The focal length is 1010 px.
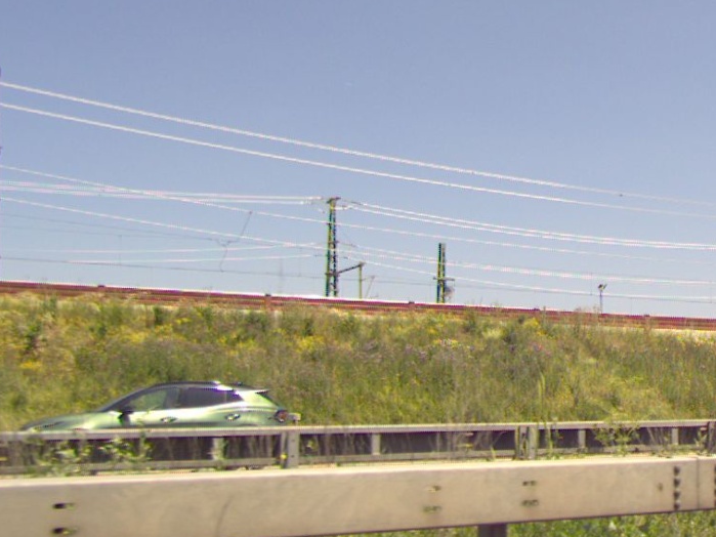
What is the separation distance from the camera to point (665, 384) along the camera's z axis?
1219 inches

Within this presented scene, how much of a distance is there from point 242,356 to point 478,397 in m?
6.37

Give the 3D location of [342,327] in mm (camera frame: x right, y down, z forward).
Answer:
(-402, 1826, 33425)

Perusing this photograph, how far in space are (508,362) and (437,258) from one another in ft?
121

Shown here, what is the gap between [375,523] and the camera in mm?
2971

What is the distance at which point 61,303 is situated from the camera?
31.4m

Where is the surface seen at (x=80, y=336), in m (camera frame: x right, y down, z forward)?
(-7.11, 1.82, 29.00)

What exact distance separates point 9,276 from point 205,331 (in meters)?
6.14

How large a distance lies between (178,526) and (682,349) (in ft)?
106

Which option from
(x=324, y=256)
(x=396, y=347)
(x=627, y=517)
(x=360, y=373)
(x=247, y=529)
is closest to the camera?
(x=247, y=529)

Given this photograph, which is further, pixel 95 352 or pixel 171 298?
pixel 171 298

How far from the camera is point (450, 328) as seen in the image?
34525mm

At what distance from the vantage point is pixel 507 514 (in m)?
3.12

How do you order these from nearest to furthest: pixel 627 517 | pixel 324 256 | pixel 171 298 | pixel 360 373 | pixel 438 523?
1. pixel 438 523
2. pixel 627 517
3. pixel 360 373
4. pixel 171 298
5. pixel 324 256

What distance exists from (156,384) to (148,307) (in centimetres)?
645

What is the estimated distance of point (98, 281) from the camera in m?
33.5

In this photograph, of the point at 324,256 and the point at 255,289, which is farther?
the point at 324,256

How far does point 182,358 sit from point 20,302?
626 cm

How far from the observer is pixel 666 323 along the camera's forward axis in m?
37.0

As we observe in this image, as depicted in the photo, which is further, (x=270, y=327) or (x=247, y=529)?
(x=270, y=327)

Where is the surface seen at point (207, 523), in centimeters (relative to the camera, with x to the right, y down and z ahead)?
(-39, 66, 282)

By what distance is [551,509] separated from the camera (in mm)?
3162

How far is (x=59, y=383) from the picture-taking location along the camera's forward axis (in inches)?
1081
